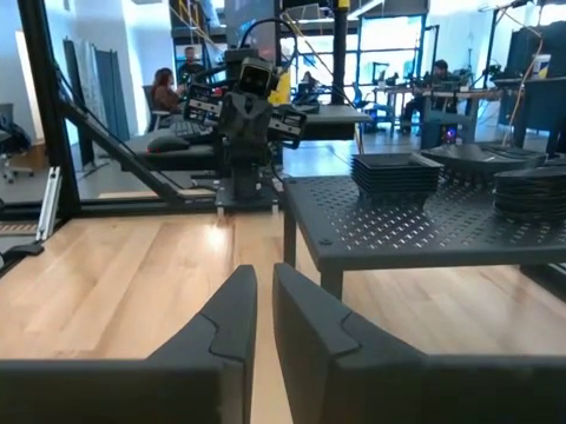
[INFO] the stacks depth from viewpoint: 32.8 centimetres
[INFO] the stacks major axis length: 7.3 centimetres
